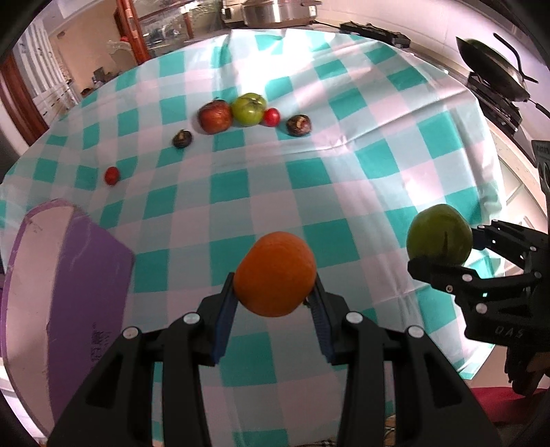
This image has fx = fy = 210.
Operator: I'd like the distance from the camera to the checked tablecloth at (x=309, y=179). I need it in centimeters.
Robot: 28.5 centimeters.
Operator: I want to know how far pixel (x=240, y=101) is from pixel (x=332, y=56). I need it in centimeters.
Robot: 22.3 centimeters.
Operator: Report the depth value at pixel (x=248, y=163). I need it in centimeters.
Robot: 30.9 centimeters.
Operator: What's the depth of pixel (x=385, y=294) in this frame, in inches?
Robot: 7.9 inches.
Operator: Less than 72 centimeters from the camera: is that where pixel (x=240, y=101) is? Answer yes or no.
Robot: Yes.
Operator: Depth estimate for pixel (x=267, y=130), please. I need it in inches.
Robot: 13.7 inches.
